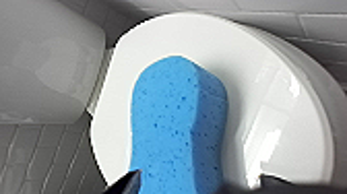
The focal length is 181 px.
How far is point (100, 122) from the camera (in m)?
0.458
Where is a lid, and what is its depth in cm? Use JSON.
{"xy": [259, 104], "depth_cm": 19.3}
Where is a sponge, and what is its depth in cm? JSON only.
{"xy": [178, 128], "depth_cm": 18.3}
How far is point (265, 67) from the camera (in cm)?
19.7
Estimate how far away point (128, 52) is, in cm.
43.2
